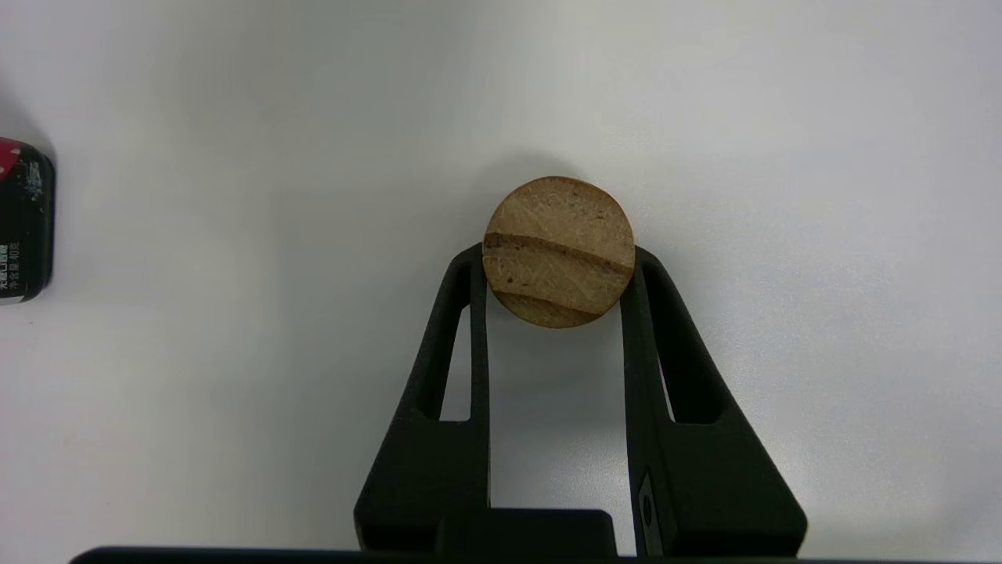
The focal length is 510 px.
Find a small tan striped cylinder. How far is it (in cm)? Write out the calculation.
Location: (558, 237)
Endpoints: (483, 251), (634, 251)
Size in the image = 634 - 483 = 151 px
Physical size: about 3.1 cm
Depth = focal length * physical size / size in the image = 510 * 3.1 / 151 = 10.5 cm
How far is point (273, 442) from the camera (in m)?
0.140
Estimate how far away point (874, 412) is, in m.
0.128
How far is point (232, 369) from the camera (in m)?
0.139
